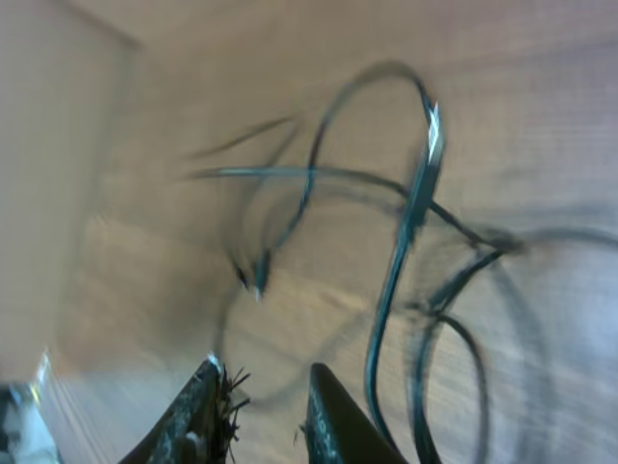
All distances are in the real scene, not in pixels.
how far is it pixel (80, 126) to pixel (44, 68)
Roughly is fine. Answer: The distance of pixel (80, 126) from pixel (44, 68) is about 12 cm.
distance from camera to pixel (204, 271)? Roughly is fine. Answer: Pixel (204, 271) is at a depth of 53 cm.
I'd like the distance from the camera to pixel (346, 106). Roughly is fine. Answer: Along the camera's viewing axis, pixel (346, 106) is 43 cm out.
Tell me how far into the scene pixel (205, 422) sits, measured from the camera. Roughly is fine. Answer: Pixel (205, 422) has a depth from the camera of 6 cm.
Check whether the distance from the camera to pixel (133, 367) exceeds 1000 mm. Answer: no
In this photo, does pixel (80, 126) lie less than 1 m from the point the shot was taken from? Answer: yes
